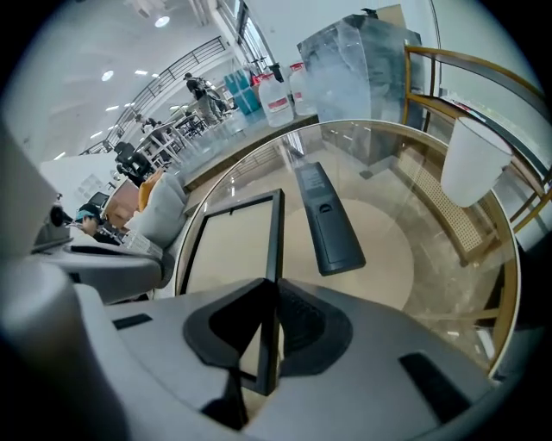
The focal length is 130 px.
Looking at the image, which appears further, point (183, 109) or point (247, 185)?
point (183, 109)

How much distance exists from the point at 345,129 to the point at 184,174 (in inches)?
73.79

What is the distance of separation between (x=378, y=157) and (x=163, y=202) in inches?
54.21

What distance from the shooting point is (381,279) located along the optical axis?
264 mm

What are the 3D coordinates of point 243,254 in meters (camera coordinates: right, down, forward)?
(-0.035, 0.043, 0.135)

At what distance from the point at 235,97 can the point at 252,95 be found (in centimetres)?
34.2

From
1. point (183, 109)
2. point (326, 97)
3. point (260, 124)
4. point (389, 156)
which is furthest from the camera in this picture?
point (183, 109)

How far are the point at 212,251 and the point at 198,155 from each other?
6.103ft

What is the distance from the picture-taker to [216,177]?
1226 mm

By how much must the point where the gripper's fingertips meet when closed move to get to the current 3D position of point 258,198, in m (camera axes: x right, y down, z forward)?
(-0.014, -0.073, 0.051)

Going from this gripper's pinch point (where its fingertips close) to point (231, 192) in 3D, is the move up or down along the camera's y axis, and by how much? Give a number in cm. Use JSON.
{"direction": "up", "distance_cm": 11.0}

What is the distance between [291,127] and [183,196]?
1.28m

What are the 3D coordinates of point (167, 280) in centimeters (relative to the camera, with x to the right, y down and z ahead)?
(-80.4, 48.9, 74.1)

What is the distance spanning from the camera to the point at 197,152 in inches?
66.81

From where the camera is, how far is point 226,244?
0.493 feet

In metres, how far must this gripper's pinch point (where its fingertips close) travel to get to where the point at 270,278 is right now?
0.006

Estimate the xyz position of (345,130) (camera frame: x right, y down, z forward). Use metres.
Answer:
(0.194, -0.235, 0.299)

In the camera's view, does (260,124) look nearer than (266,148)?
No

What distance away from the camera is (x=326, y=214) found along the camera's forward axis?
13.8 cm

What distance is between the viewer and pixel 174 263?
86.4cm

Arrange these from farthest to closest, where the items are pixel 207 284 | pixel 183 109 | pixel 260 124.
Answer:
pixel 183 109
pixel 260 124
pixel 207 284

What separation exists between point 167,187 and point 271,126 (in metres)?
1.18

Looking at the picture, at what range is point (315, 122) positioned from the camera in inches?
44.72

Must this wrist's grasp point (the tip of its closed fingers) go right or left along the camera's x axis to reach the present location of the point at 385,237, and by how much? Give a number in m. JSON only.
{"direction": "right", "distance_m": 0.333}

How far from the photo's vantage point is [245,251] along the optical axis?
136mm

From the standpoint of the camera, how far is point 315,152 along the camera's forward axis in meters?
0.35
